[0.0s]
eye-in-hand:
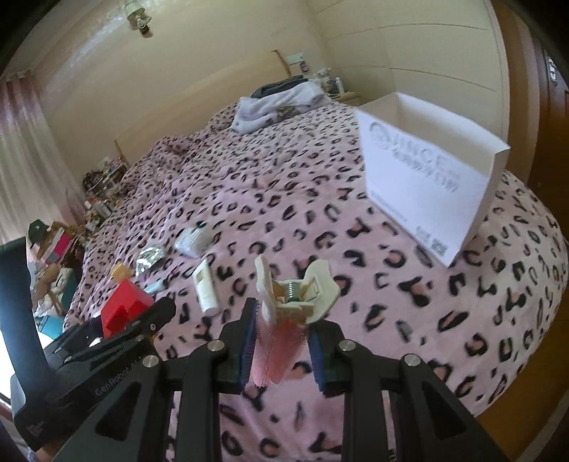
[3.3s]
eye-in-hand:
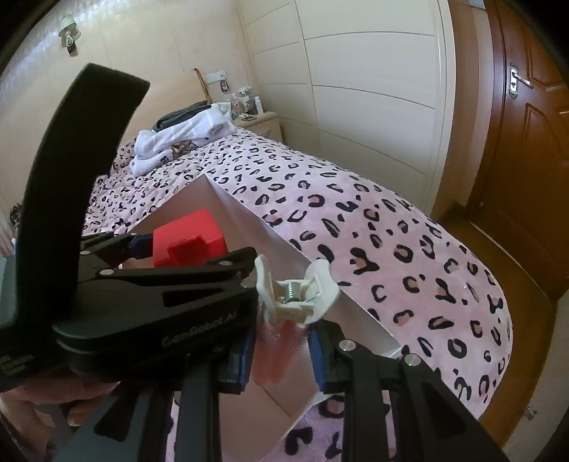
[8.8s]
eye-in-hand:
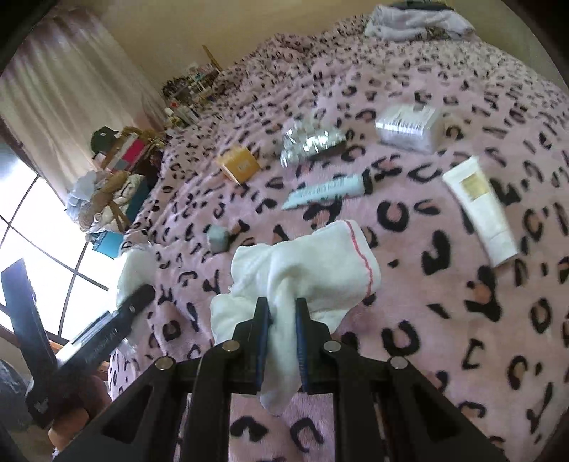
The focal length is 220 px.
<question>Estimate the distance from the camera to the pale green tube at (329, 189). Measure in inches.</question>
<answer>9.3</answer>
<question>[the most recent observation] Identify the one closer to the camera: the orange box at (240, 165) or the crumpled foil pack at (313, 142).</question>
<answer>crumpled foil pack</answer>
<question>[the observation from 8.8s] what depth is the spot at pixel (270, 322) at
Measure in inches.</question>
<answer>4.0</answer>
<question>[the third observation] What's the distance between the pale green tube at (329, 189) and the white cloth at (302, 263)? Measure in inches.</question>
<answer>5.8</answer>
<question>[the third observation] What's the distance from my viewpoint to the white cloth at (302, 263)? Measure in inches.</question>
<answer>4.5</answer>
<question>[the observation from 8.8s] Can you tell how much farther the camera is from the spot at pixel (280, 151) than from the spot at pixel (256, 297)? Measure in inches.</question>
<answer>8.5</answer>
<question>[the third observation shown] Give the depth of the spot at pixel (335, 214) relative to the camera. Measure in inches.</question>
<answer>9.1</answer>
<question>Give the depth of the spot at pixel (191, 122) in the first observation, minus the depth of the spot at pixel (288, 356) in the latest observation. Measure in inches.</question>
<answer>56.8</answer>
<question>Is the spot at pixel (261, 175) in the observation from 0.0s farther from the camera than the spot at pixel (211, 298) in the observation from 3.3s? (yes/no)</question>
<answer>Yes.</answer>
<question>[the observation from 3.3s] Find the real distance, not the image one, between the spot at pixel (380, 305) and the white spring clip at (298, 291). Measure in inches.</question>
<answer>8.4</answer>
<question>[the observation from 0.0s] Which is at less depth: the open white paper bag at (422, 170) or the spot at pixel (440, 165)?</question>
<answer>spot at pixel (440, 165)</answer>
